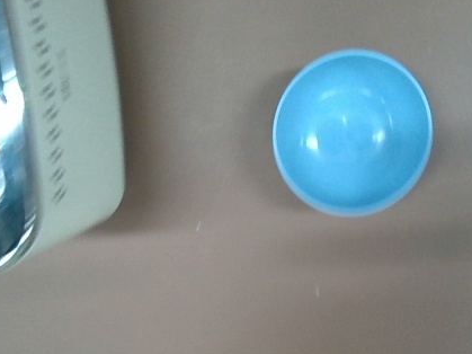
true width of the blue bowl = 13.9 centimeters
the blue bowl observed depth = 40.5 centimeters
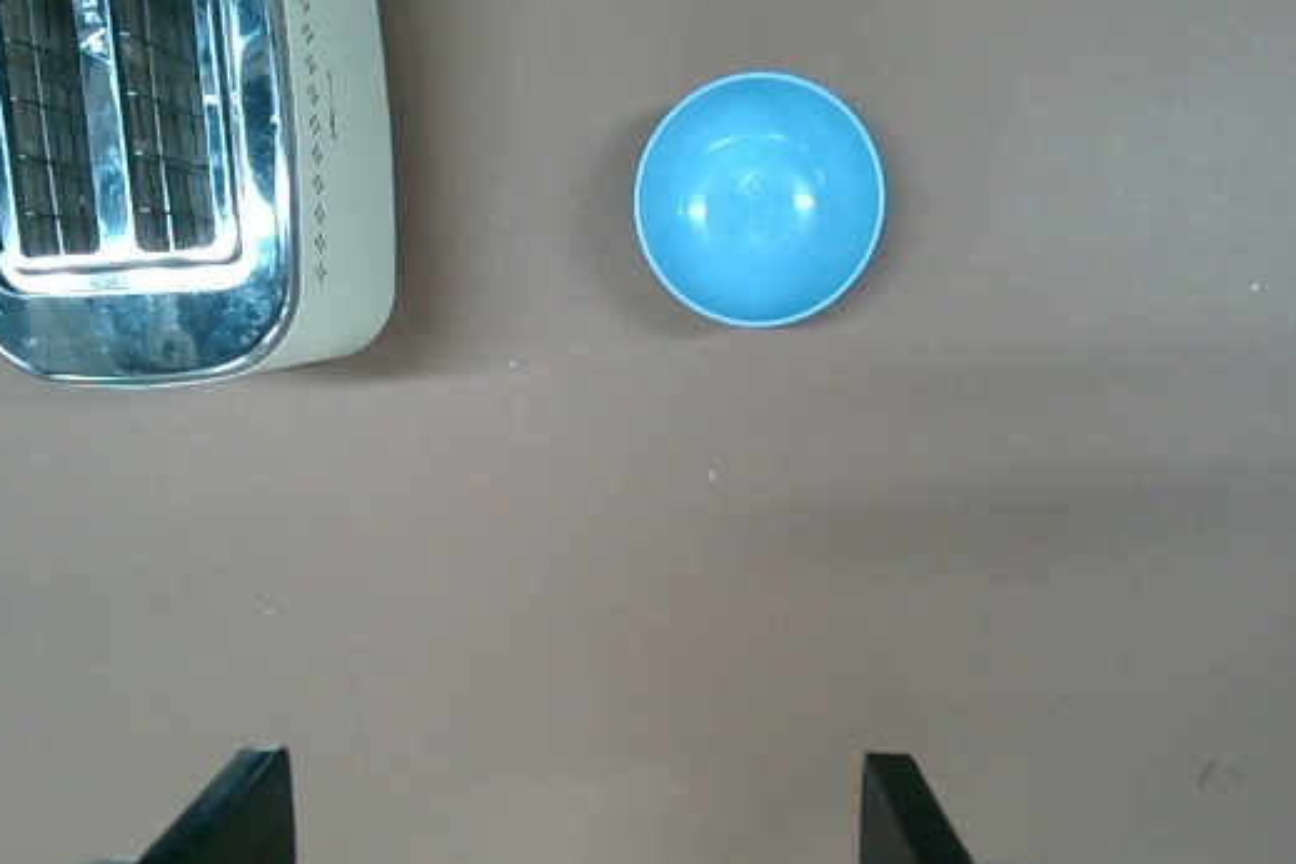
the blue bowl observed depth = 56.1 centimeters
